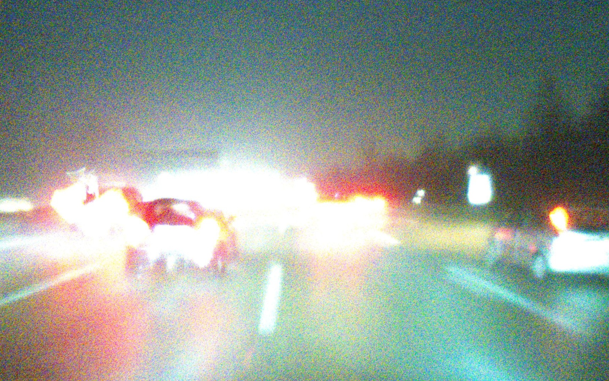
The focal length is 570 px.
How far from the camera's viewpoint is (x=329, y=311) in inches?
303

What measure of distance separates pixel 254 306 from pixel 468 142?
141 feet

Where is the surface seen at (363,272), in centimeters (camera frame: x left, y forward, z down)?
(-118, 1135, 156)

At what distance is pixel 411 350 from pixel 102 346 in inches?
122

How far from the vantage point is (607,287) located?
28.1ft

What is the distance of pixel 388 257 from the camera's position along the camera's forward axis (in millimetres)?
14320

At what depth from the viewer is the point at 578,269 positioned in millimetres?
9042

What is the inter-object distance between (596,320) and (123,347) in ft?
18.4

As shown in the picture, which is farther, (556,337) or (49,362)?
(556,337)

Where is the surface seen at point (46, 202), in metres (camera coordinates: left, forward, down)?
(6.85, 15.37, 0.31)

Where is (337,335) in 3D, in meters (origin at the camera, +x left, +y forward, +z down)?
(-0.37, 6.35, 1.54)

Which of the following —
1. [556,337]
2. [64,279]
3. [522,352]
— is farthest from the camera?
[64,279]

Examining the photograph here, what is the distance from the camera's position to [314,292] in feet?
29.7

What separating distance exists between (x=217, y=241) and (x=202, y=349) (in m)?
3.00

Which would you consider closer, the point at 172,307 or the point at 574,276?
the point at 172,307

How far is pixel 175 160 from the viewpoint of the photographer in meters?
48.3

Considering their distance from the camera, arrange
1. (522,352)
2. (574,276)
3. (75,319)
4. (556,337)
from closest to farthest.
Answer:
(522,352), (556,337), (75,319), (574,276)

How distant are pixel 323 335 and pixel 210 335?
1.25 m

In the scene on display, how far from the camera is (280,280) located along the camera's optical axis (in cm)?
1023

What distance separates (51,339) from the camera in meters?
6.10

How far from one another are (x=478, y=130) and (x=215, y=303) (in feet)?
141

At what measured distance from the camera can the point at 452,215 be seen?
48135 mm

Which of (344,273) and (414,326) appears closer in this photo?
(414,326)
